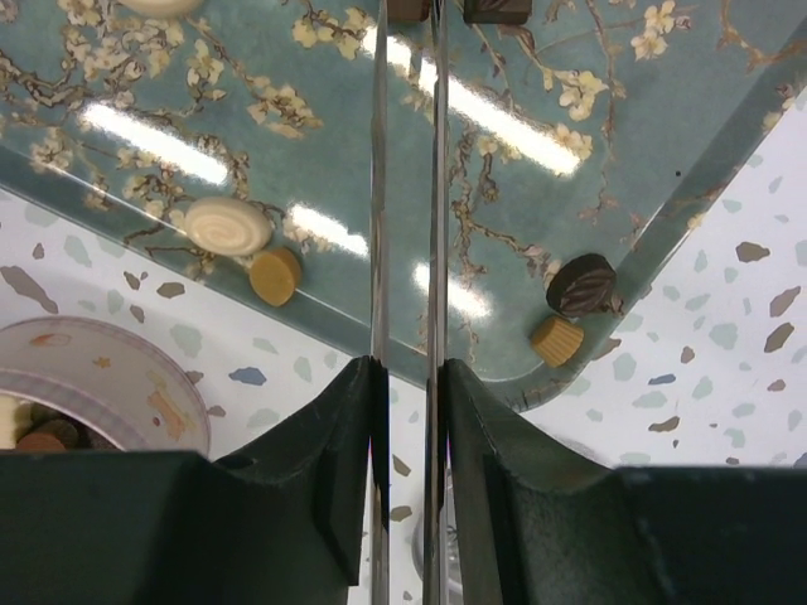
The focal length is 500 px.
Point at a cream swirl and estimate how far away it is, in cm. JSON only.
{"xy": [228, 227], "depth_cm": 22.1}
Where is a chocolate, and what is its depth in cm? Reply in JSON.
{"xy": [581, 289], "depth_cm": 24.4}
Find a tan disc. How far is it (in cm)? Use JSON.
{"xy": [275, 271], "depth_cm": 22.8}
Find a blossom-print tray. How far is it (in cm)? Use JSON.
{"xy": [607, 116], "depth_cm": 22.6}
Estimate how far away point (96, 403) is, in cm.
20.9
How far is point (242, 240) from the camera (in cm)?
22.3
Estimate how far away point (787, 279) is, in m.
0.271
